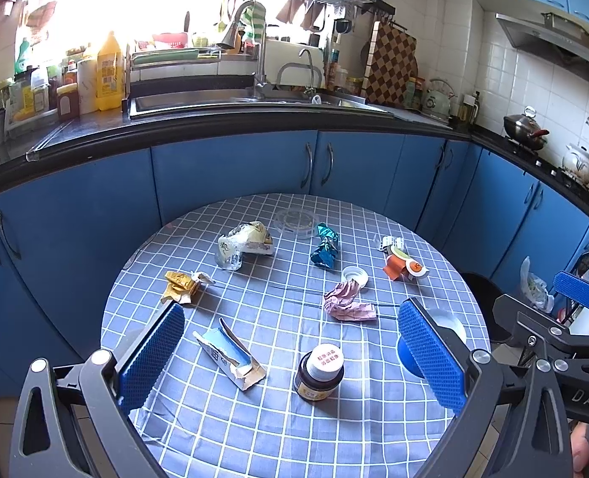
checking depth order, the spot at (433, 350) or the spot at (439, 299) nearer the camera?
spot at (433, 350)
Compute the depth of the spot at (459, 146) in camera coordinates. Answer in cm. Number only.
105.6
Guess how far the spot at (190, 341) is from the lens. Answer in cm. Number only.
27.3
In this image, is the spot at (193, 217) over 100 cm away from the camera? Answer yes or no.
No.
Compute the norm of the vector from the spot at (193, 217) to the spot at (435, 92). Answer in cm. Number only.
156.4
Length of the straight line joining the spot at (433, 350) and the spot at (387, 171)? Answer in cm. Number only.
82.8
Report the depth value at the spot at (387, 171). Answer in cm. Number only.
81.9
